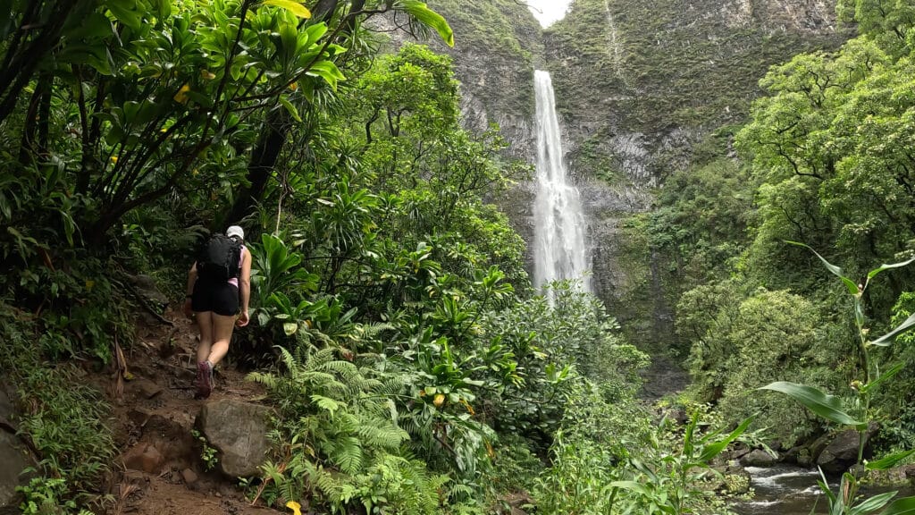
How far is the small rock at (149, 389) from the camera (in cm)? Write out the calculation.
Endpoints: (134, 380), (158, 395)
Physical size ≈ 20.0 cm
Size in the image = √((158 - 134)² + (395 - 380)²) = 28 px
Focal length ≈ 540 px
Depth = focal length × physical size / size in the image = 540 × 20.0 / 28 = 385.7 cm
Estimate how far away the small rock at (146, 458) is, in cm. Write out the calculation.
Endpoints: (123, 458), (163, 458)
Physical size ≈ 24.4 cm
Size in the image = 163 - 123 = 40 px
Depth = focal length × physical size / size in the image = 540 × 24.4 / 40 = 329.4 cm
